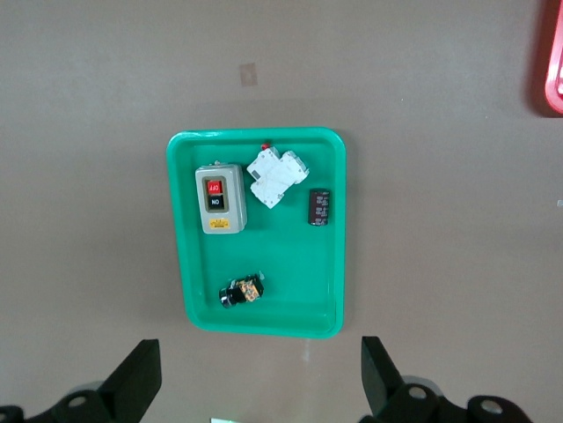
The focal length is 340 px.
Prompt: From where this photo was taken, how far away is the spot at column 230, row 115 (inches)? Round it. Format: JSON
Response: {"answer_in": 20}

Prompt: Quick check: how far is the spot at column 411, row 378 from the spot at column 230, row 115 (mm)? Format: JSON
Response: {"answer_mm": 522}

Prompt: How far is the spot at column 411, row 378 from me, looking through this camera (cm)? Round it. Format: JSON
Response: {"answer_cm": 58}

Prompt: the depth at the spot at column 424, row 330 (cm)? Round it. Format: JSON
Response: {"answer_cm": 55}

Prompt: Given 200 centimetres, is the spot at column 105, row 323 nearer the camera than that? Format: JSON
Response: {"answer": true}

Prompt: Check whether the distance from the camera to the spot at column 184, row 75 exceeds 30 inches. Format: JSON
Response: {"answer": false}

